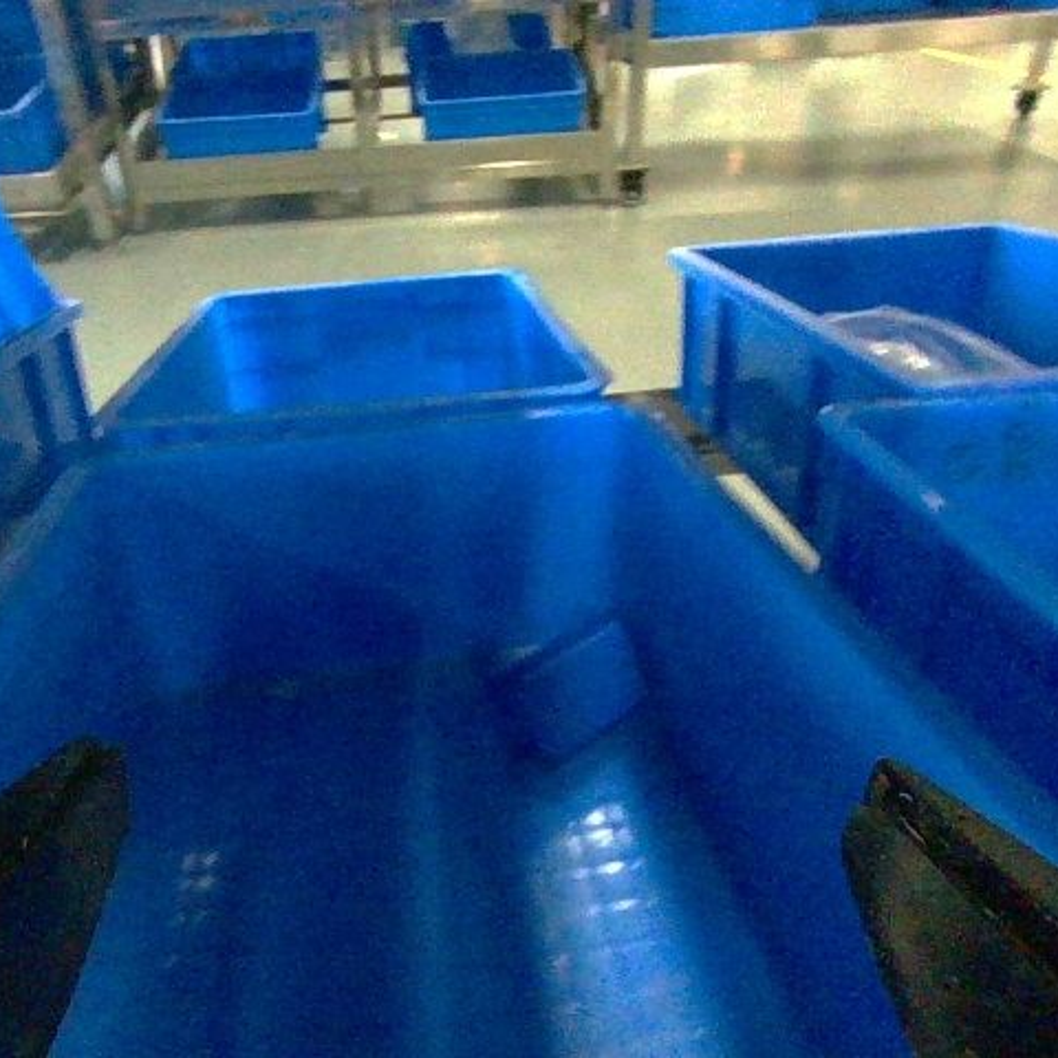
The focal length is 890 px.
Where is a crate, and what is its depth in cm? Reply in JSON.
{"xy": [344, 353], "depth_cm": 92.5}
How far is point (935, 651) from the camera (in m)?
0.380
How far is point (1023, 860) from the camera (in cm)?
8.0
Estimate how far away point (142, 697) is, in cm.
51.9
